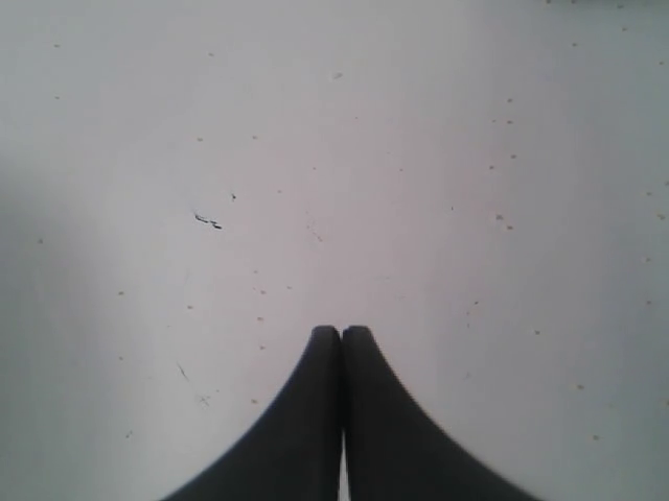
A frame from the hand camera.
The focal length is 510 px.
### What's the distance from my viewpoint to point 603,156? No need to be exact. Tell me briefly.
10 in, roughly.

### Which lies at a shorter distance from the camera: point 341,433 or point 193,257? Answer in a sentence.
Point 341,433 sits closer.

### Please tell me the depth of point 574,113 as seen from the camera. No need to be exact. Answer in a sentence.
Point 574,113 sits about 10 in away.

### Depth to point 621,79, please. No need to be exact. Tell me briefly.
Estimated at 10 in.

### Find the depth of point 595,368. No need to be exact. Tell me briefly.
Approximately 9 in.

